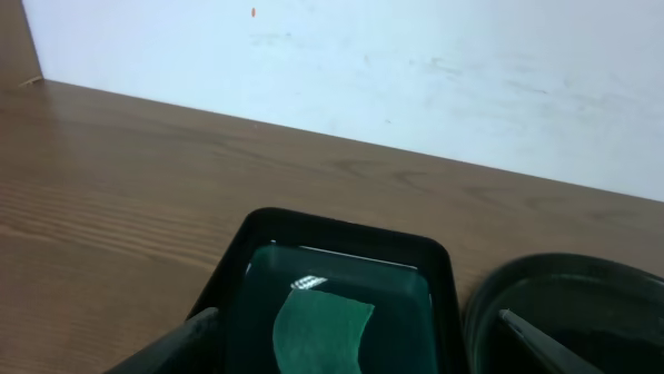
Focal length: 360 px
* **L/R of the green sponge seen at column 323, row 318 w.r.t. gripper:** Left.
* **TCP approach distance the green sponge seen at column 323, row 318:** 0.12 m.
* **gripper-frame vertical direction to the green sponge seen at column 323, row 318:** Down.
